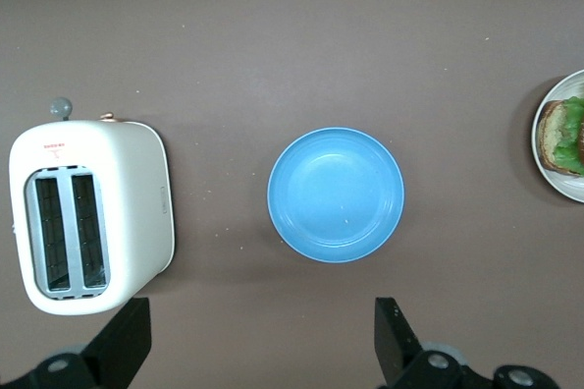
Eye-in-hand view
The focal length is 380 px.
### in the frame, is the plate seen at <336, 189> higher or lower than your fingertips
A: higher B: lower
A

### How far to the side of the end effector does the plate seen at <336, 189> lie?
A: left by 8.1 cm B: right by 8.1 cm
B

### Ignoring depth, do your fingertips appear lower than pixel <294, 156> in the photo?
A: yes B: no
A

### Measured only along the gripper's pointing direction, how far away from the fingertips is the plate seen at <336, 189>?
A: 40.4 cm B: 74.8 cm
A

